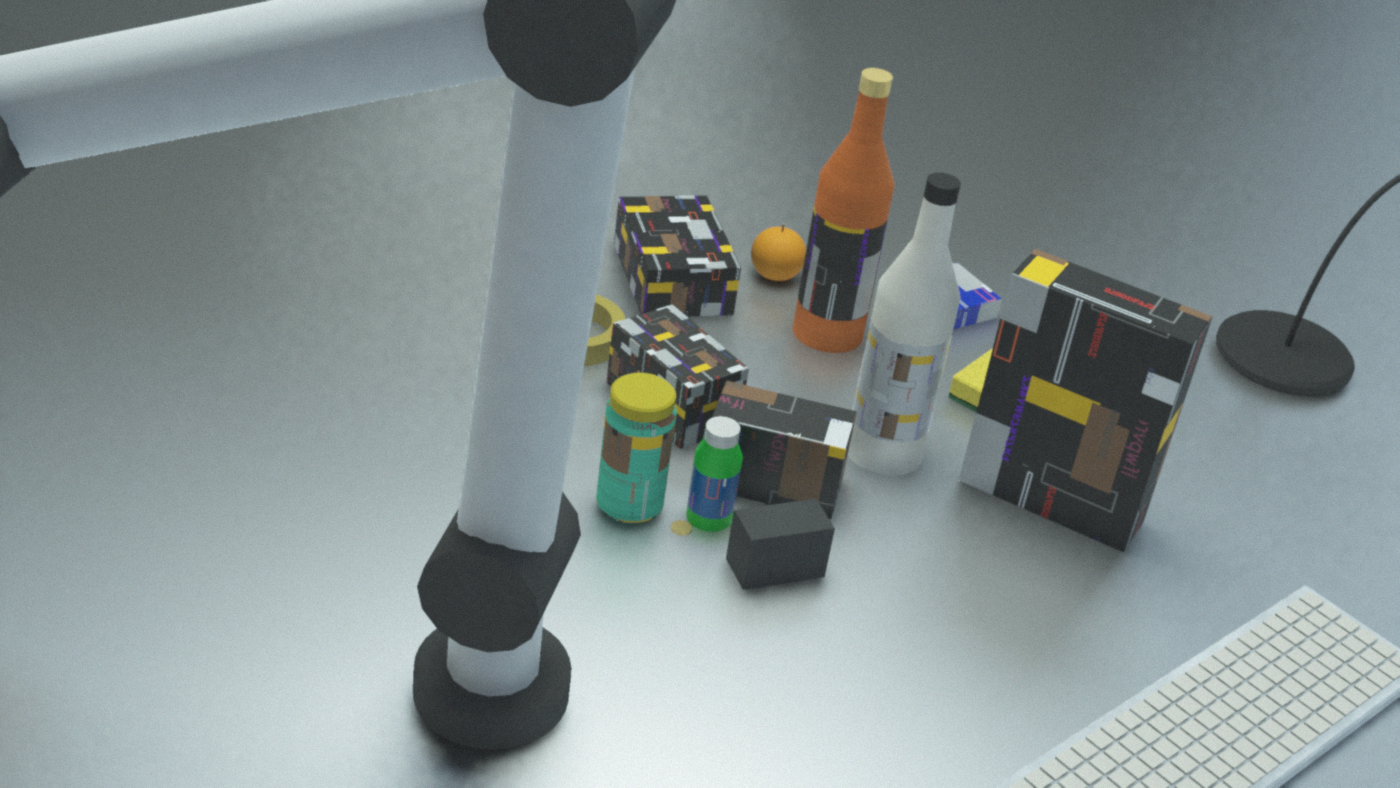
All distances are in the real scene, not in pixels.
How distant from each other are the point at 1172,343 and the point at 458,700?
2.214 feet

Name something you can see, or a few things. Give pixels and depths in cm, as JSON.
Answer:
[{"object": "block", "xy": [779, 543], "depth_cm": 156.7}]

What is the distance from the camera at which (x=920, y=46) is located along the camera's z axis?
256.8 centimetres

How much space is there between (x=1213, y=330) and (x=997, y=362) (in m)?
0.478

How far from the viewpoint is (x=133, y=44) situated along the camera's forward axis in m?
1.116

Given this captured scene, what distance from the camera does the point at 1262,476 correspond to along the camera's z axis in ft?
5.965

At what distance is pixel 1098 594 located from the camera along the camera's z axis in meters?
1.639

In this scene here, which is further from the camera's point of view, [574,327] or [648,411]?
[648,411]

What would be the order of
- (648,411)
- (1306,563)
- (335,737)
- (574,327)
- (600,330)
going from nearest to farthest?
(574,327)
(335,737)
(648,411)
(1306,563)
(600,330)

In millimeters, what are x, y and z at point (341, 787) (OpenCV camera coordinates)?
(-266, 292, 1354)

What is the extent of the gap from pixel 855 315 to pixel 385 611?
2.040 feet

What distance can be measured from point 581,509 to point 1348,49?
1.664m

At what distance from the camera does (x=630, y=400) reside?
1.573m

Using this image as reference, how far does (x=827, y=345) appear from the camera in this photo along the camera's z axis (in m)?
1.902

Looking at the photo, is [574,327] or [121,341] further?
[121,341]

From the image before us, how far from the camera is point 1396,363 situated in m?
2.025

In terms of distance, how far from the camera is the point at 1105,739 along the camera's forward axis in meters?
1.466

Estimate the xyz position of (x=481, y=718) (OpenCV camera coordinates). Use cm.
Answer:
(-16.5, 24.6, 138.1)
